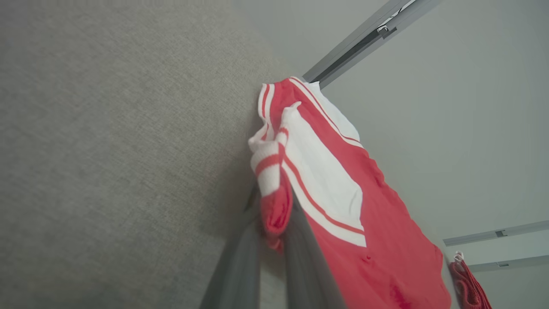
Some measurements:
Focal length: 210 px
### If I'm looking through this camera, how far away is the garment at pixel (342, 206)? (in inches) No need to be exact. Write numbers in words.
Seven inches.

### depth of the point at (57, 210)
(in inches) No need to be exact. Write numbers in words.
Three inches.

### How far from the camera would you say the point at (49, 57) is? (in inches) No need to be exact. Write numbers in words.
Four inches.

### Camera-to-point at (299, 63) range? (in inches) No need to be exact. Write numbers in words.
Twenty-four inches.

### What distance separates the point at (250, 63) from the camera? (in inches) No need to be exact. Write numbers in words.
Nine inches.

